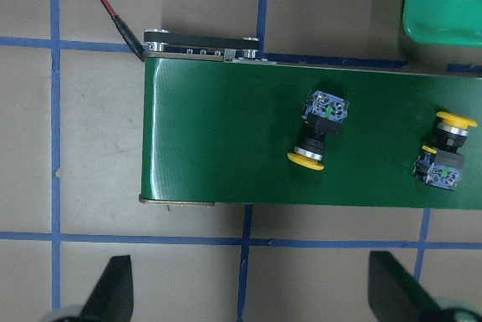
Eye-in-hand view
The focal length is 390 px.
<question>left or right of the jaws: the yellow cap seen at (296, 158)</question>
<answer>Should be right.</answer>
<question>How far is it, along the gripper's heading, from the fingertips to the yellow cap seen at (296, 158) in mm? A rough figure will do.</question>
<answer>239 mm from the fingertips.</answer>
